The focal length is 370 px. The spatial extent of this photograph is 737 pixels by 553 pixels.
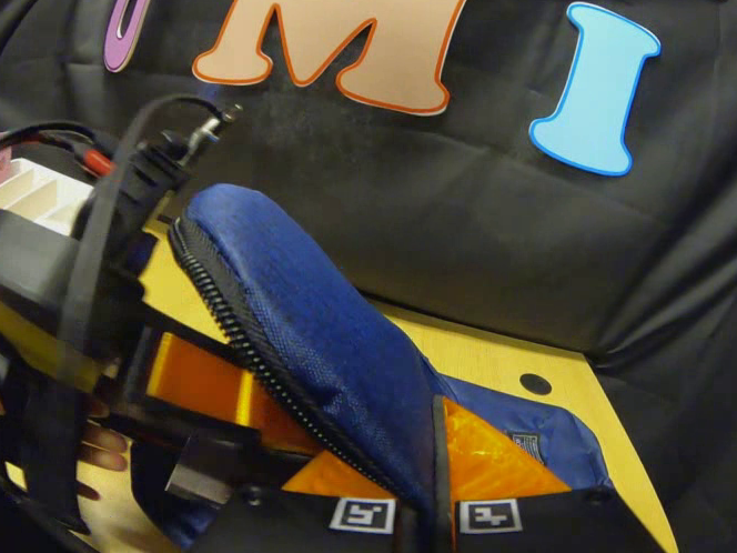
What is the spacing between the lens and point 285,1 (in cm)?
31.8

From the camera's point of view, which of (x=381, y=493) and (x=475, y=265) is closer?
(x=381, y=493)

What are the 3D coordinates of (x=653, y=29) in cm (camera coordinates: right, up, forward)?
(39.0, 40.6, 26.3)

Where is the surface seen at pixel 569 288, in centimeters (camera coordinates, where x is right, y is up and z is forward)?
(29.5, -2.4, 46.5)

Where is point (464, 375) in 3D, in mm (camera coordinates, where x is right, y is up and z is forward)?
(119, -147, 432)

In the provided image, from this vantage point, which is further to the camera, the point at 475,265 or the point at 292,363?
the point at 475,265

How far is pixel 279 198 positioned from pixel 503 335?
419mm

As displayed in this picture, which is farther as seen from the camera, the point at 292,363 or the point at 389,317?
the point at 389,317

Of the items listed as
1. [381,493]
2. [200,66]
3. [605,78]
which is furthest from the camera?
[200,66]

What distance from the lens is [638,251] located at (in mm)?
415

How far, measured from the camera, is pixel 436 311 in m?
0.53

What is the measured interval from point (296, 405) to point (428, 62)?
0.43m

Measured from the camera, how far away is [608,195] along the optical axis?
0.39 meters

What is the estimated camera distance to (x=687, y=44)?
0.832 feet

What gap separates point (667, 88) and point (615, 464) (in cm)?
58.2

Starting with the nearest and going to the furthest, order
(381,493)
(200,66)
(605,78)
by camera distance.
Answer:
(381,493) → (605,78) → (200,66)

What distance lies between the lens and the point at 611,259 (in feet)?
1.41

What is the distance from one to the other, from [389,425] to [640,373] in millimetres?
669

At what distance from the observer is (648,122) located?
330 mm

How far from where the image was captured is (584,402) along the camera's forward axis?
1.342 feet

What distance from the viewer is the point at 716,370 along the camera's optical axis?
429 millimetres

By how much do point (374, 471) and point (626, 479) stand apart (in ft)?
1.31

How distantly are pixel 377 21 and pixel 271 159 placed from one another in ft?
0.82
